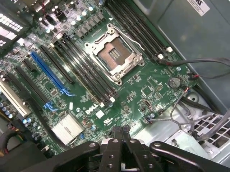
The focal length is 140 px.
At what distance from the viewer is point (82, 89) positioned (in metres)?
0.269

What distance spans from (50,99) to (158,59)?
8.44 inches

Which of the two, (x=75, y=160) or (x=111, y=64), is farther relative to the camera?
(x=111, y=64)

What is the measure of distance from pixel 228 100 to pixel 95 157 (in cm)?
26.2

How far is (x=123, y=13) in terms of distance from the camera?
265 millimetres

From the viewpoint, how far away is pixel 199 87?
0.930 feet

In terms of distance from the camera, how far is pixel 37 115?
25.6cm

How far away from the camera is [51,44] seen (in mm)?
247

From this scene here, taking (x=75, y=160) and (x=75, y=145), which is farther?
(x=75, y=145)

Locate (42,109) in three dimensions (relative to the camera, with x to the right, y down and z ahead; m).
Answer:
(-0.139, 0.042, 0.270)

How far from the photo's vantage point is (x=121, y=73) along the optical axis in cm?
26.5

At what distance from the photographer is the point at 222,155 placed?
19.3 cm

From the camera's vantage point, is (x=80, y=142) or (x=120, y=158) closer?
(x=120, y=158)

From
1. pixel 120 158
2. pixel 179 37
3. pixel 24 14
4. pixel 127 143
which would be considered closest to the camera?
pixel 120 158

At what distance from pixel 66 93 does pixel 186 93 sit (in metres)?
0.237

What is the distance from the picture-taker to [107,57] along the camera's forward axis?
0.265m

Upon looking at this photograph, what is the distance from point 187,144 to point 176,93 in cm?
10.7

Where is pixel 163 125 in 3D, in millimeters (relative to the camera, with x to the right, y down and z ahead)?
(98, 75, 280)

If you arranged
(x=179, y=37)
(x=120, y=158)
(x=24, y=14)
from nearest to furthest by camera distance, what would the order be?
(x=120, y=158), (x=179, y=37), (x=24, y=14)

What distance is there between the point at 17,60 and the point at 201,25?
0.311 m

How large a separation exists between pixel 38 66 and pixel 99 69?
0.117 m

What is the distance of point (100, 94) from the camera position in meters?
0.262

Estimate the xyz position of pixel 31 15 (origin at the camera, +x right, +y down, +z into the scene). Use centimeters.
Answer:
(-15.4, -13.5, 26.0)
